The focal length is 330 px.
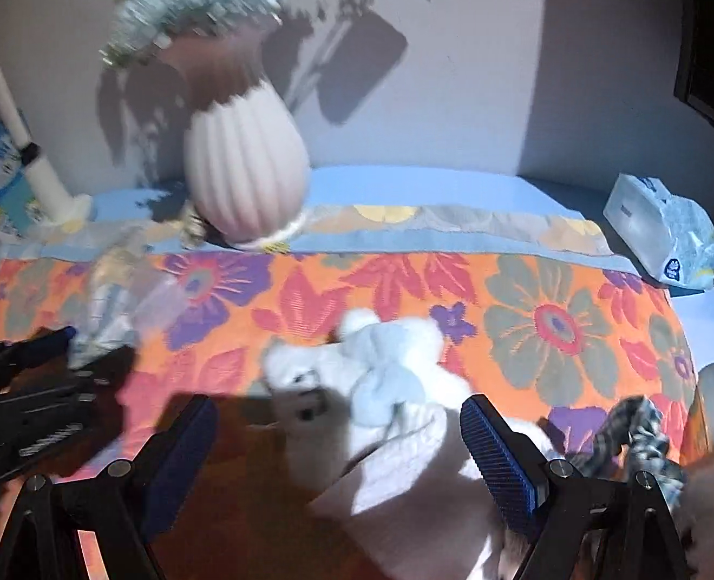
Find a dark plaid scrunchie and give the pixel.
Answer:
(641,438)

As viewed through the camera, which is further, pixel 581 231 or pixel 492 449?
pixel 581 231

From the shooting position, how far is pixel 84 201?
0.347 metres

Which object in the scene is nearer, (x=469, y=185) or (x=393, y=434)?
(x=393, y=434)

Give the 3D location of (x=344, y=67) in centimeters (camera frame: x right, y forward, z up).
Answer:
(-0.8, 26.0, 20.8)

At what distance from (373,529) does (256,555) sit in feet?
0.191

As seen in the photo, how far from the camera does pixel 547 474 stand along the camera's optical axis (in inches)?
2.52

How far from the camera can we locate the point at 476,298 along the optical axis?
0.200m

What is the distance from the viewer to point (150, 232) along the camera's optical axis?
0.939 ft

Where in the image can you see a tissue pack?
[663,232]

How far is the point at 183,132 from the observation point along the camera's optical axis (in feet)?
1.052

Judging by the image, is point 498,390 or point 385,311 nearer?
point 498,390

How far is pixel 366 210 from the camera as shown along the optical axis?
27.7cm

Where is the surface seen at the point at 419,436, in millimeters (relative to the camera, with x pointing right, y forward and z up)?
(24, 115, -55)

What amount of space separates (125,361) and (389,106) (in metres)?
0.309

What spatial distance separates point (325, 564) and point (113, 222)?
0.398 meters

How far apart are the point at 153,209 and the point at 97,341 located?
0.695 feet

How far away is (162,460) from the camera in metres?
0.066

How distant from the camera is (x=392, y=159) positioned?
331 mm
